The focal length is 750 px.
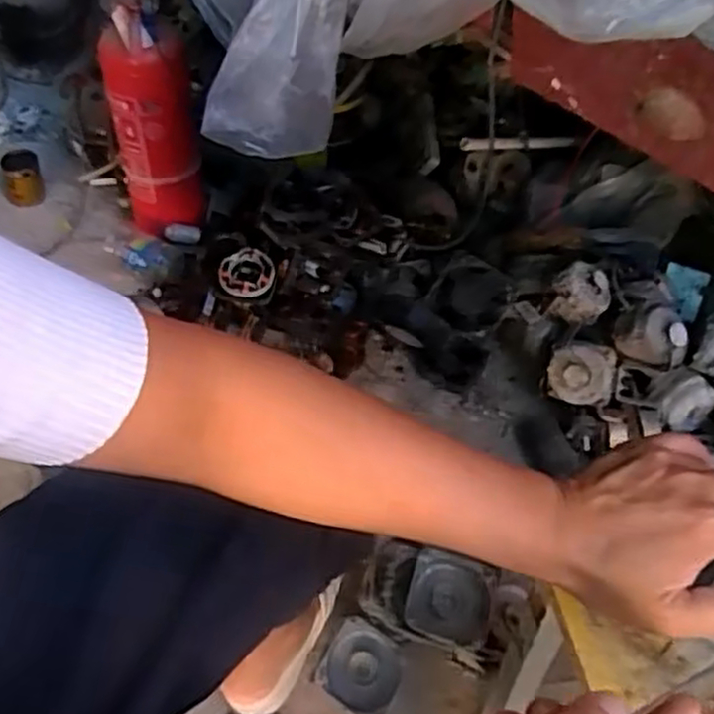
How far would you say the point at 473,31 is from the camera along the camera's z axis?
1.047m

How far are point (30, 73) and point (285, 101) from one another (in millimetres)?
1084

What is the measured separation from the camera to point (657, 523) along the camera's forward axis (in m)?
0.421

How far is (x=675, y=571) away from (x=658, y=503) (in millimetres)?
35

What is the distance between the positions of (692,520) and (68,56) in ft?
4.902

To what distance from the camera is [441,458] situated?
0.417 metres

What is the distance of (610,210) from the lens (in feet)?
3.984

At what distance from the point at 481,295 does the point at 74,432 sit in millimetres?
885

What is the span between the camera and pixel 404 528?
41.3 cm

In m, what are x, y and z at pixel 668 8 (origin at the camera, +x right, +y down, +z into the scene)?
(0.210, -0.239, 0.489)

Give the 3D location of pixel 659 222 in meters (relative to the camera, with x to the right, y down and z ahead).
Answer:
(0.471, -0.222, 1.186)

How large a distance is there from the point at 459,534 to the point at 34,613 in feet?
0.827

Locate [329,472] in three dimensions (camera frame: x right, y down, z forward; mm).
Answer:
(-15, 54, 390)

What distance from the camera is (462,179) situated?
128.4cm

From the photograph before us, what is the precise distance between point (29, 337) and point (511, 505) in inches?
10.44

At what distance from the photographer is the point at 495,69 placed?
3.471 feet

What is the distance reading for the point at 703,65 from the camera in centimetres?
51.3

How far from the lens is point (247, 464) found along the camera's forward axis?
0.373 m
